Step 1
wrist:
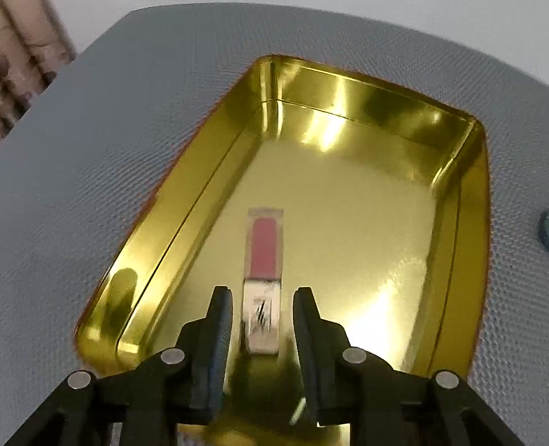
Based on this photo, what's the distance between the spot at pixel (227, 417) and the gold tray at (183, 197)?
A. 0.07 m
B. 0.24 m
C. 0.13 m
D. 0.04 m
C. 0.13 m
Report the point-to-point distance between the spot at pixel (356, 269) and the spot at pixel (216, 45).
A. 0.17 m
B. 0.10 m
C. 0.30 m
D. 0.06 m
C. 0.30 m
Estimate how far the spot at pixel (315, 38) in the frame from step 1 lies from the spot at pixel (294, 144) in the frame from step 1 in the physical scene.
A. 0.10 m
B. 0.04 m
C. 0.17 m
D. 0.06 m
C. 0.17 m
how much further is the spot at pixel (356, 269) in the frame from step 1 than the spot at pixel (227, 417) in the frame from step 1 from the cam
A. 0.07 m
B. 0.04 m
B. 0.04 m
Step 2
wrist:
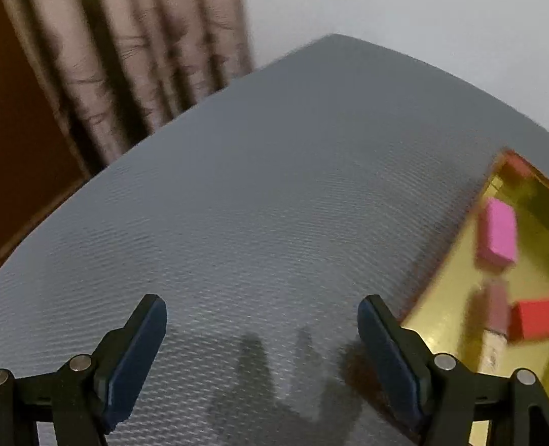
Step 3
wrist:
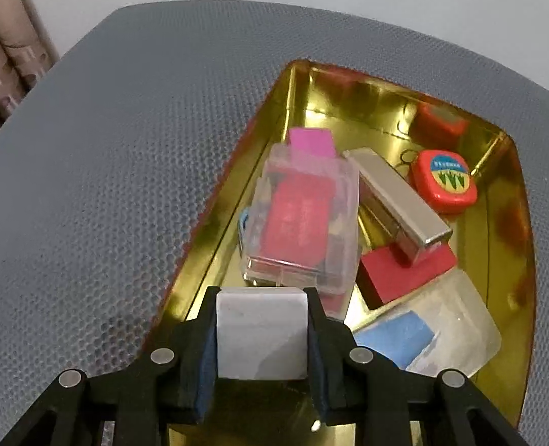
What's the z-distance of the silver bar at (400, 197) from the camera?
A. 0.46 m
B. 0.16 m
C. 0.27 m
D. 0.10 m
B. 0.16 m
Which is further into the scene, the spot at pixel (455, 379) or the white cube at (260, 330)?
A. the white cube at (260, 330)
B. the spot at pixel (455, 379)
A. the white cube at (260, 330)
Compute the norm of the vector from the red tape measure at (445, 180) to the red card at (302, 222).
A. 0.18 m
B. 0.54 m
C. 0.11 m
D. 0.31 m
C. 0.11 m
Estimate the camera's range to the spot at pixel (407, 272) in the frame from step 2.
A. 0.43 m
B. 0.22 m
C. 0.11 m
B. 0.22 m
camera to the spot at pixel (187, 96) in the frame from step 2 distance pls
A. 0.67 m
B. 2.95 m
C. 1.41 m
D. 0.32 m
A. 0.67 m
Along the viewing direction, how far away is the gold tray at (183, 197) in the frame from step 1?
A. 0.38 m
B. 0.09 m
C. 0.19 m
C. 0.19 m
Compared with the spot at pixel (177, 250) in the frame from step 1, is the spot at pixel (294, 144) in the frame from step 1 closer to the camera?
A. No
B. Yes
A. No
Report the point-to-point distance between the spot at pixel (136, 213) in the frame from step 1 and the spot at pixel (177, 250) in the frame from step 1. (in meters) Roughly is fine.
0.06 m
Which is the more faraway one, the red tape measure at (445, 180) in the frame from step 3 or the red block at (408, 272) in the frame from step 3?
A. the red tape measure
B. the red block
A. the red tape measure
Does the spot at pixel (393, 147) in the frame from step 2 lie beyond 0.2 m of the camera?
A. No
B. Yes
B. Yes
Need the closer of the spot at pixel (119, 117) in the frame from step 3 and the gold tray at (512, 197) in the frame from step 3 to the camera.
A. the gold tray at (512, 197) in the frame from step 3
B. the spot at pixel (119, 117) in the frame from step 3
A. the gold tray at (512, 197) in the frame from step 3
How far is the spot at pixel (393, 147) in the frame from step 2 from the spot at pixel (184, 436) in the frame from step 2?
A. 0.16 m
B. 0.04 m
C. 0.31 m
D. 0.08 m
C. 0.31 m
